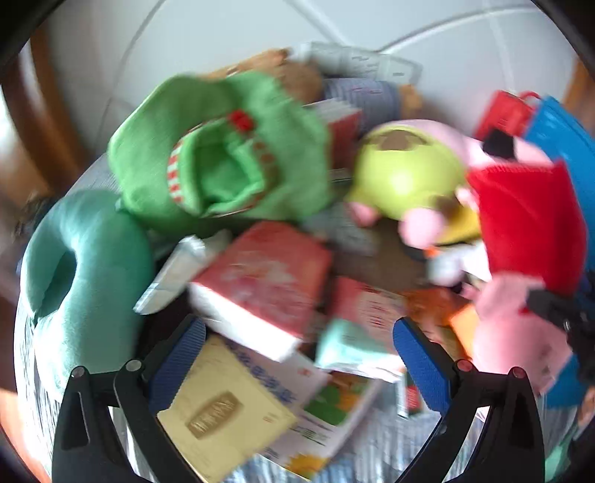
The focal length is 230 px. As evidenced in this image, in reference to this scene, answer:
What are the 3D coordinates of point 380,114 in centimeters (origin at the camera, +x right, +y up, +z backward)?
(14.0, 22.8, -31.4)

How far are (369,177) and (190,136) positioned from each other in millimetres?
174

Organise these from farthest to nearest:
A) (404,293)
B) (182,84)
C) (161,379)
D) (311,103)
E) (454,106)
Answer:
(454,106) → (311,103) → (404,293) → (182,84) → (161,379)

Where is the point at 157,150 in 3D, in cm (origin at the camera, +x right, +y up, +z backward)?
(-11.5, 8.3, -14.9)

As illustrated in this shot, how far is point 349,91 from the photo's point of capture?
308 millimetres

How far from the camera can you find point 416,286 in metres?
0.250

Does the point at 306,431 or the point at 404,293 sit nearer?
the point at 306,431

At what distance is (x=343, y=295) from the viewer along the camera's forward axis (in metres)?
0.191

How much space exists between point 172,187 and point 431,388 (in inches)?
8.60

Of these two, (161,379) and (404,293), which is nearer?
(161,379)

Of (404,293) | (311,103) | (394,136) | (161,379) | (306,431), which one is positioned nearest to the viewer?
(161,379)

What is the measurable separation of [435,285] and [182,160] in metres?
0.297

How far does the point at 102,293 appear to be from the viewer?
131 millimetres

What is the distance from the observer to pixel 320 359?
17.0 centimetres

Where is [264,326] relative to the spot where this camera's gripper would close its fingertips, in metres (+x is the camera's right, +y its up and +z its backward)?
(-0.021, -0.014, -0.014)

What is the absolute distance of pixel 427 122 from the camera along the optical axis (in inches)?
7.30

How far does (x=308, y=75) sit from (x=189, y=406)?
0.454 meters

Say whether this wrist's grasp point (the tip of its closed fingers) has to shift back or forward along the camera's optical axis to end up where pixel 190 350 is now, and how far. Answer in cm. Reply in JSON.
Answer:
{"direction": "back", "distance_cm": 4.6}

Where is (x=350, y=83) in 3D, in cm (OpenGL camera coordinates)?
(9.3, 29.4, -31.2)

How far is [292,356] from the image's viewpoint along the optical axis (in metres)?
0.182

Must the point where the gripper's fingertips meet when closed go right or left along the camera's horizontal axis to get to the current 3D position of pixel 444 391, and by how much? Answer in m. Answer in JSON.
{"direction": "right", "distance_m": 0.050}

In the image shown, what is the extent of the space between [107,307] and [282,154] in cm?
19.6

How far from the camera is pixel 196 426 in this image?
129 mm

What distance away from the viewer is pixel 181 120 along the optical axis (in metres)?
0.147

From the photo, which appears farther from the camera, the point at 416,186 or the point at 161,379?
the point at 416,186

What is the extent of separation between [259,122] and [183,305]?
169mm

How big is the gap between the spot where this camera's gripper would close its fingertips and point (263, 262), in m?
0.057
